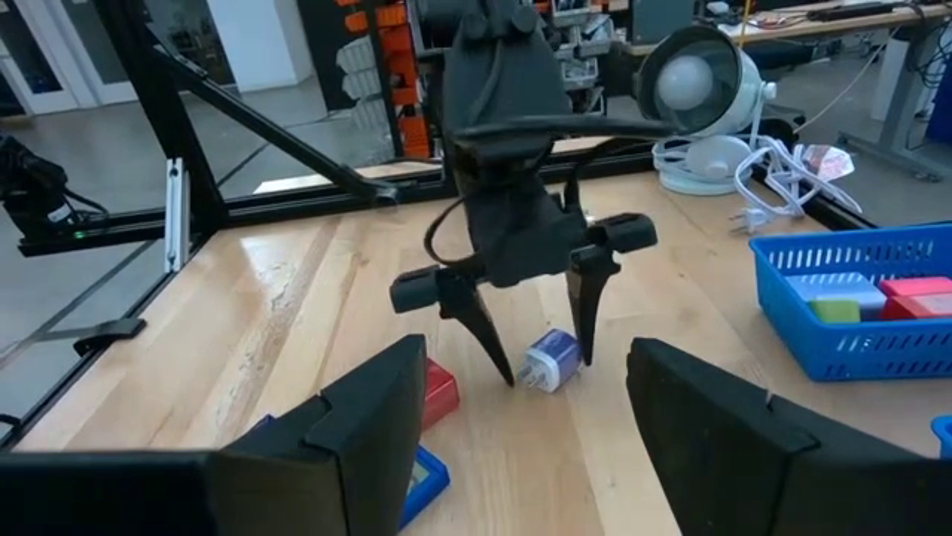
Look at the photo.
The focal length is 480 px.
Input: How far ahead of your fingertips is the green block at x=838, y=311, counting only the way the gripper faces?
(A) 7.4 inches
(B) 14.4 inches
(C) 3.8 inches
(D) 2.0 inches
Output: (A) 7.4 inches
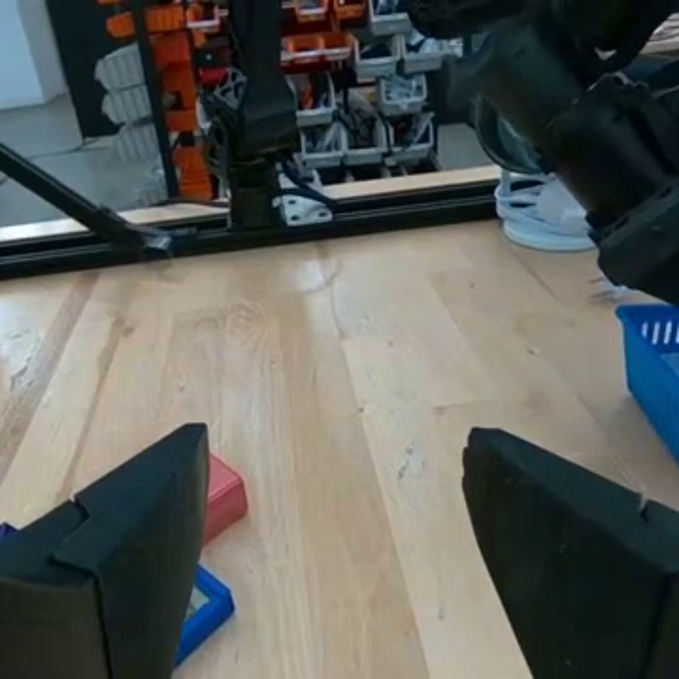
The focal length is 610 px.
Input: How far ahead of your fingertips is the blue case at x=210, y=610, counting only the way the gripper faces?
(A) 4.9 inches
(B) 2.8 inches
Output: (A) 4.9 inches
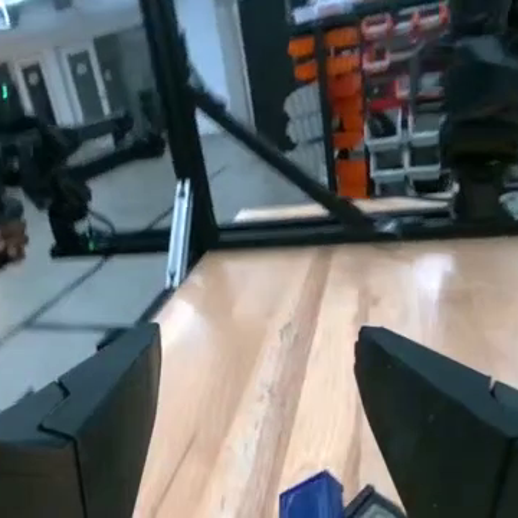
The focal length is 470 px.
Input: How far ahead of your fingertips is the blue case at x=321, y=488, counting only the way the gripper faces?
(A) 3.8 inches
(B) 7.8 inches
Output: (A) 3.8 inches
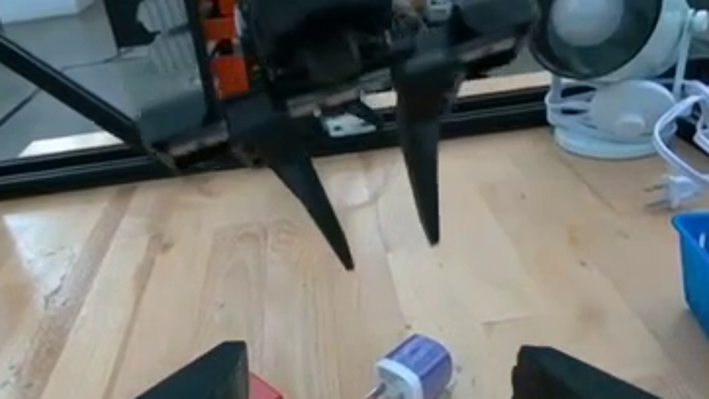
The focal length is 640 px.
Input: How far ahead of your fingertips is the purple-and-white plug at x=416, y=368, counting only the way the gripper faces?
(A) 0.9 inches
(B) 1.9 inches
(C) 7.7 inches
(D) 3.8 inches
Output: (C) 7.7 inches
